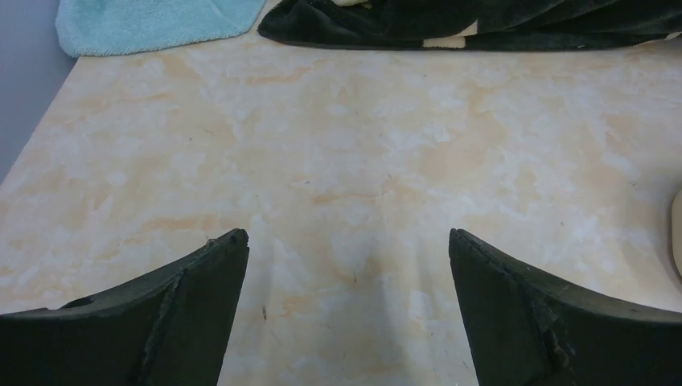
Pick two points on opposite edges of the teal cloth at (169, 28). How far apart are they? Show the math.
Actual span ≈ 18.9 cm
Opposite edges: (56, 28), (249, 28)
Span in the image = 249 - 56 = 193 px
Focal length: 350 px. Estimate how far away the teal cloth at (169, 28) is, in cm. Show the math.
Distance = focal length × actual span / span in the image = 350 × 18.9 / 193 = 34.3 cm
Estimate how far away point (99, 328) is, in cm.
6.1
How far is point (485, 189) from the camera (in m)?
0.236
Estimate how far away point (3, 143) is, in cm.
27.6
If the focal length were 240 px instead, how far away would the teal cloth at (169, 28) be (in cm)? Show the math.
Distance = focal length × actual span / span in the image = 240 × 18.9 / 193 = 23.5 cm
